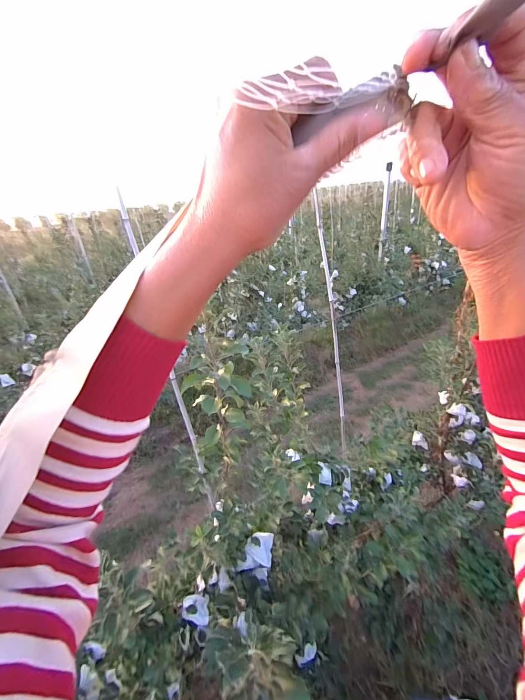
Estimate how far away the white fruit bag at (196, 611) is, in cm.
133.0
